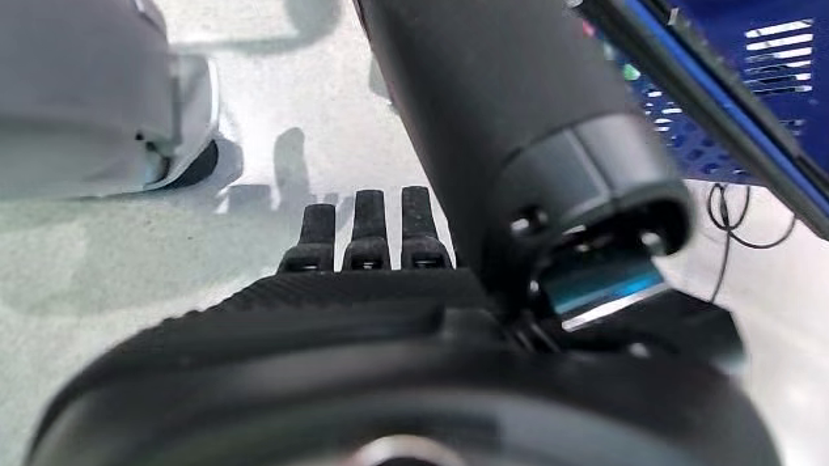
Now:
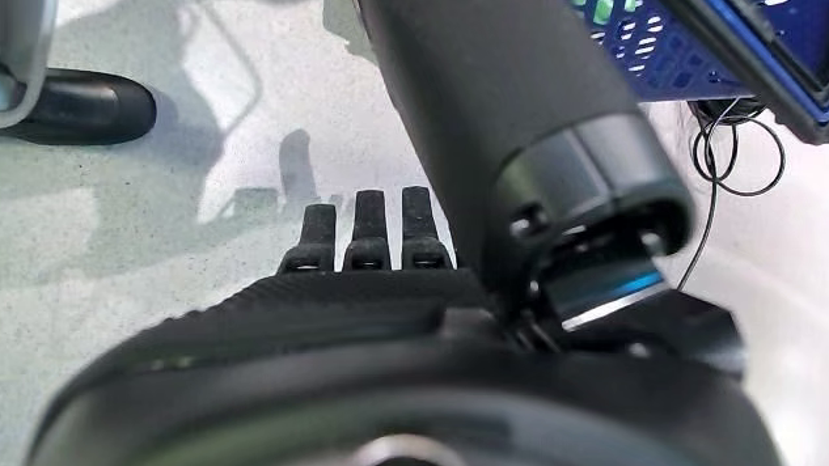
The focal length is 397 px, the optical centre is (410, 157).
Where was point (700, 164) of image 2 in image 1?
[713, 213]
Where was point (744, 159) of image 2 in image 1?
[755, 214]
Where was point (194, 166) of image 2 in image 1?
[248, 211]
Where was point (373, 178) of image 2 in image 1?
hidden
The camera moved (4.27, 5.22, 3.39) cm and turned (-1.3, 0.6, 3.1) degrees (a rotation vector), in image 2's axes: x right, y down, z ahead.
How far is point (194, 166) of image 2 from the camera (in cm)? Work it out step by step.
Match in image 1: (248, 211)
Lens distortion: small
With the camera's turn undone = (248, 211) rotated by (1.3, -0.6, -3.1) degrees = (247, 211)
Shift in x = 247 − 194 = 53 px
Pixels from centre = 247 − 410 = -163 px
Depth = (focal length × move right − pixels from centre × move ahead) ÷ shift = (397 × 4.27 − (-163) × 3.39) ÷ 53 = (1695.19 − (-552.57)) ÷ 53 = 2247.76 ÷ 53 = 42.4 cm
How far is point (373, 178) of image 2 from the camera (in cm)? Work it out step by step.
Match in image 1: hidden, so can't triangulate
Depth by eye ≈ 51.6 cm
